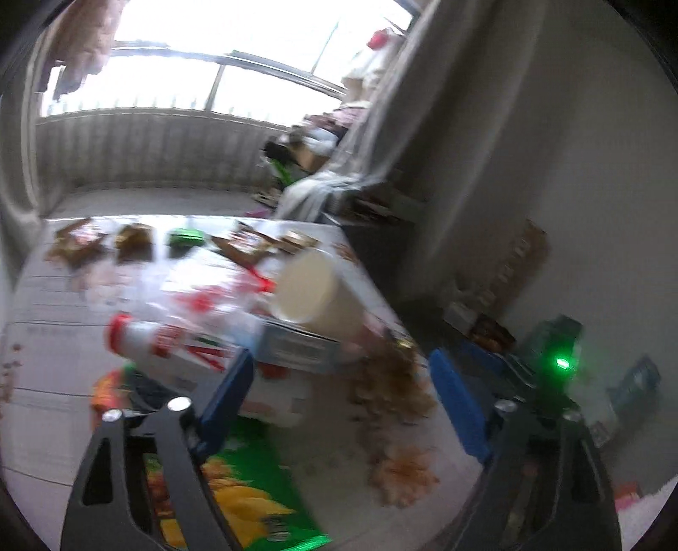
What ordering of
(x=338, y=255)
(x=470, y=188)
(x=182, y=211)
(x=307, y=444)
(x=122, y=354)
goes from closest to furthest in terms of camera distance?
(x=122, y=354)
(x=307, y=444)
(x=338, y=255)
(x=470, y=188)
(x=182, y=211)

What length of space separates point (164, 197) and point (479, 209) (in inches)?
79.77

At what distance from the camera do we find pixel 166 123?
1.24 meters

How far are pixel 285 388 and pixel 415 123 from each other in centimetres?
113.5

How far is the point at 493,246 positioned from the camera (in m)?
1.53

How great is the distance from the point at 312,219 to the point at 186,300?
0.83 m

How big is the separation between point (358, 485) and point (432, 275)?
1415 mm

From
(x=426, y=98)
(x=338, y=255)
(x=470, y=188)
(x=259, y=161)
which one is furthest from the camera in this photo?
(x=259, y=161)

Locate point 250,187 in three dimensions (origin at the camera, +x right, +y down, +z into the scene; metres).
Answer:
(-0.734, -0.822, 1.979)

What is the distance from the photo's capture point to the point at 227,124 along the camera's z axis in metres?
1.52

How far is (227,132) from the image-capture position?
1562mm

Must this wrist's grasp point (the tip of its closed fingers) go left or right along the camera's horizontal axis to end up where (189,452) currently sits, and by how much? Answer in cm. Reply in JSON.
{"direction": "left", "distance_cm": 3.8}

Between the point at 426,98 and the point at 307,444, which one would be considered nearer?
the point at 307,444

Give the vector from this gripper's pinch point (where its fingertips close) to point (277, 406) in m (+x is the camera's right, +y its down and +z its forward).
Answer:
(-0.050, 0.063, 0.063)

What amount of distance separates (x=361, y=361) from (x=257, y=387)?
189mm

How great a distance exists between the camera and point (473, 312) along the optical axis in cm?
146.9

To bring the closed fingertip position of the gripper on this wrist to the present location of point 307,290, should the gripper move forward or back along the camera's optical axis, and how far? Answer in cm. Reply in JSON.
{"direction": "forward", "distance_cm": 9.8}

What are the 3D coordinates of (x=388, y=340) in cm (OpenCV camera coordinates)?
(6.2, 6.7, 31.4)

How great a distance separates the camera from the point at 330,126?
133.9cm

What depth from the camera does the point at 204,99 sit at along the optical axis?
4.216ft

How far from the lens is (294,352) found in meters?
0.19

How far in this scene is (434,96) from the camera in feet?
2.77

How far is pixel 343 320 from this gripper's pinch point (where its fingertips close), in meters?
0.12

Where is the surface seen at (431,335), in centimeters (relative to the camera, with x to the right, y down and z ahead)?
(49.3, 26.3, 131.0)

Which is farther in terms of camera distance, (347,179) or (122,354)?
(347,179)

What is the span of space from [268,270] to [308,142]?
118.9cm

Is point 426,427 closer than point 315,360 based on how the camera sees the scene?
No
